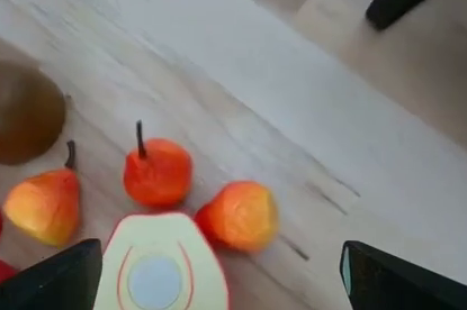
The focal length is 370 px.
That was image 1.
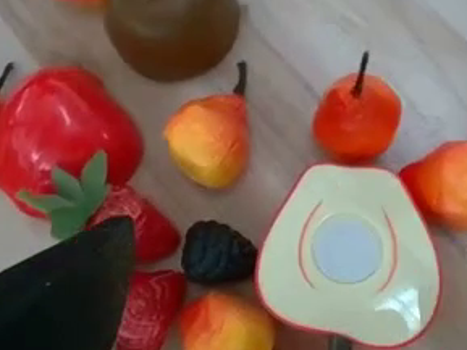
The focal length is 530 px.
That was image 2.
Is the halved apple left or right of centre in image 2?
right
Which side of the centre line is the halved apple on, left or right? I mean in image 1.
left
